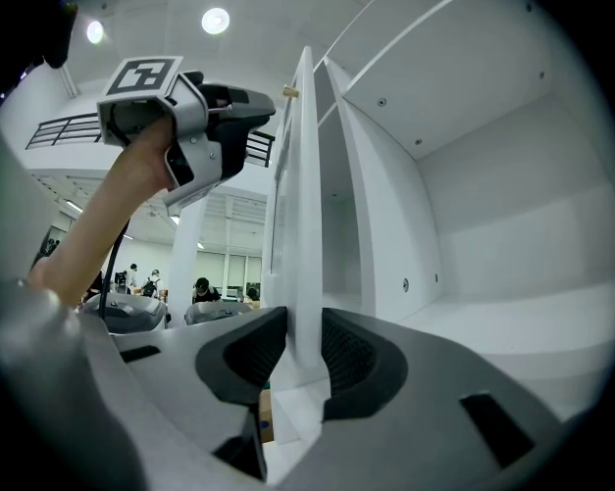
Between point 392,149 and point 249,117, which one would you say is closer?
point 249,117

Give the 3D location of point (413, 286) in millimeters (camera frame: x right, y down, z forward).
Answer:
(123, 49, 150)

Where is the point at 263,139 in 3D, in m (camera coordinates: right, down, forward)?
(-0.773, -1.857, 2.207)

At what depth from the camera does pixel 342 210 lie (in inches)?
19.17

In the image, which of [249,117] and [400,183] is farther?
[400,183]

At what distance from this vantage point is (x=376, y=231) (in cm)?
12.8

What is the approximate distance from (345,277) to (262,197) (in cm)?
180.3

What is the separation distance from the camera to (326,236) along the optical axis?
452 millimetres

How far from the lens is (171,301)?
112.8 cm

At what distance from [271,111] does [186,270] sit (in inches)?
67.43

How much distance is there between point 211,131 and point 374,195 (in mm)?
186

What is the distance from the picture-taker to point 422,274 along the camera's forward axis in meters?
0.169

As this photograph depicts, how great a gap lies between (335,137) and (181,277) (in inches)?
69.23

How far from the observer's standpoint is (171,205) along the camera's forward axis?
8.8cm

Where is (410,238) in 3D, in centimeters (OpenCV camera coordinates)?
(12.9, -0.8, 16.5)

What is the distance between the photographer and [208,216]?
103.46 inches

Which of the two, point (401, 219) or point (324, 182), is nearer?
point (401, 219)

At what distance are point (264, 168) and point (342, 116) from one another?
2084mm

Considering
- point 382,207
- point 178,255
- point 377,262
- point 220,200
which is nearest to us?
point 377,262

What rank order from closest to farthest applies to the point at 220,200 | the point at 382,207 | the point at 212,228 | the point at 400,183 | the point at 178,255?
1. the point at 382,207
2. the point at 400,183
3. the point at 178,255
4. the point at 220,200
5. the point at 212,228

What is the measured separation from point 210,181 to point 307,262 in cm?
10.5

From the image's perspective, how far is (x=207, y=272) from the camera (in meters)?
4.820

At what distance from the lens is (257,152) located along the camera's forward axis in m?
2.128
